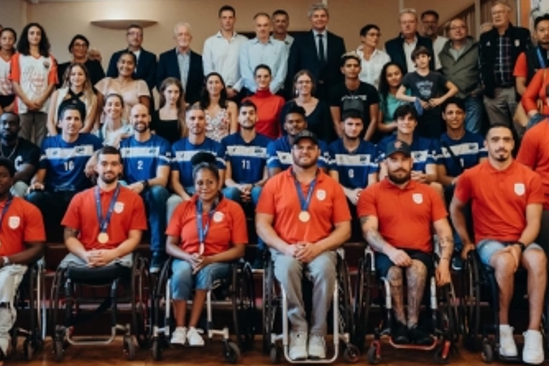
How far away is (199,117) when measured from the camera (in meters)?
5.11

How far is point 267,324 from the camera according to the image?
3.90 meters

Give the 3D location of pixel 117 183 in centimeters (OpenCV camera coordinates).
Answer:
(-97, 0, 441)

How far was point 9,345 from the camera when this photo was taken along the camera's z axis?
3.98 meters

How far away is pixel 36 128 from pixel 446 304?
3962 mm

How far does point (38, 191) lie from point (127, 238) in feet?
3.74

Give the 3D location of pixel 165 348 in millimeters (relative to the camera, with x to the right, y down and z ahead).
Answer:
(-641, 972, 4201)

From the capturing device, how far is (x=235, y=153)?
206 inches

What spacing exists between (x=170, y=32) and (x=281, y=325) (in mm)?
8302

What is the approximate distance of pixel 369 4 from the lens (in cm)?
1113

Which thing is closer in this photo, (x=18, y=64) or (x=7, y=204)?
(x=7, y=204)

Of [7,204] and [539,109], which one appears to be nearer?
[7,204]

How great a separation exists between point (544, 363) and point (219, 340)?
74.7 inches

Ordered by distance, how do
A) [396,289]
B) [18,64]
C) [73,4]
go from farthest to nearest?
[73,4]
[18,64]
[396,289]

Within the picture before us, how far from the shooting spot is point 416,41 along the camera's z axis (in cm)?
638

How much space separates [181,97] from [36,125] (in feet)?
4.48

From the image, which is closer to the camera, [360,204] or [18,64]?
[360,204]

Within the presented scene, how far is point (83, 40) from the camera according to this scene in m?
6.51

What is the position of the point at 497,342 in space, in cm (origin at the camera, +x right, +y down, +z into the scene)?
(126, 90, 402)

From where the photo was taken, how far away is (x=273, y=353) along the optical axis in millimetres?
3850

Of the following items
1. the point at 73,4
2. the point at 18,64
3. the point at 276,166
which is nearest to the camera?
the point at 276,166

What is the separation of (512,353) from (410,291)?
2.01ft

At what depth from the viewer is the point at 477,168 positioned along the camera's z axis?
4.15 m
